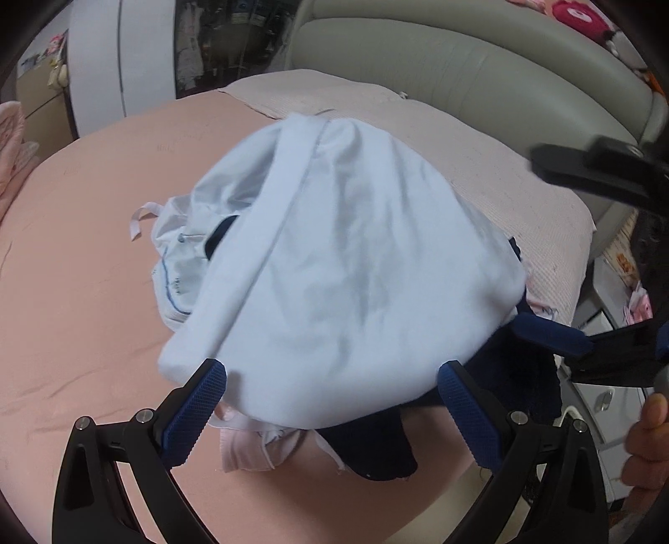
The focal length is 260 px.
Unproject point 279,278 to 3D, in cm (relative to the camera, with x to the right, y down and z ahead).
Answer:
(-2.9, -0.5, 14.3)

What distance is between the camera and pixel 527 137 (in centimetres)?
41.6

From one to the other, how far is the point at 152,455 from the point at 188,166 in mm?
494

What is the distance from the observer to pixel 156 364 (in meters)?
0.186

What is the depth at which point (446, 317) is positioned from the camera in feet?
0.447

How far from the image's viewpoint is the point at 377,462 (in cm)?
13.3

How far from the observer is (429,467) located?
0.164m

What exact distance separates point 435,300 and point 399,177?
8.5 cm

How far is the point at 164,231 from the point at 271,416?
0.239 m

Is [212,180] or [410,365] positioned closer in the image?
[410,365]

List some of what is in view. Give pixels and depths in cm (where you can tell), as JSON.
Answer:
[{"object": "headboard", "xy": [481, 71]}, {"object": "pink-sheeted bed", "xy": [75, 293]}, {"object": "shirt", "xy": [356, 260], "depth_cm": 14.5}]

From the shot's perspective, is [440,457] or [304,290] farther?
[440,457]

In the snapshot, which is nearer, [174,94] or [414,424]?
[414,424]

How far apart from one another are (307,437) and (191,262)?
0.189 metres

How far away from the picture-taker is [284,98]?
60.0 cm

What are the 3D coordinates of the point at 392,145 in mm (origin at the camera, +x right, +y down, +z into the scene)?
(45, -104, 166)

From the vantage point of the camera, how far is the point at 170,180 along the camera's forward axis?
1.174 ft

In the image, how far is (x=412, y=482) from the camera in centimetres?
15.6
